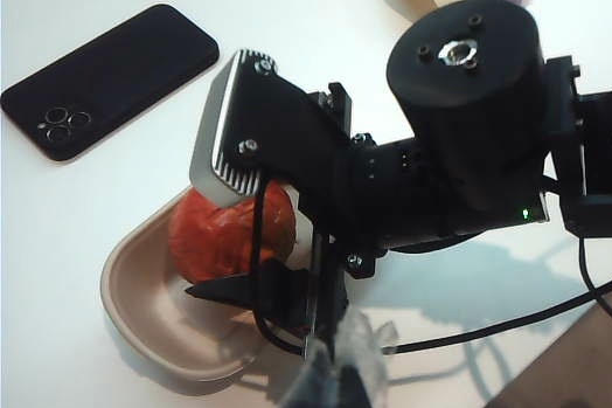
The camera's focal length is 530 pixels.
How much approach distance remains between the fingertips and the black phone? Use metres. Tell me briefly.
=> Around 0.342m forward.
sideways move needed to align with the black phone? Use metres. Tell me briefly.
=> Best guess: 0.227m left.
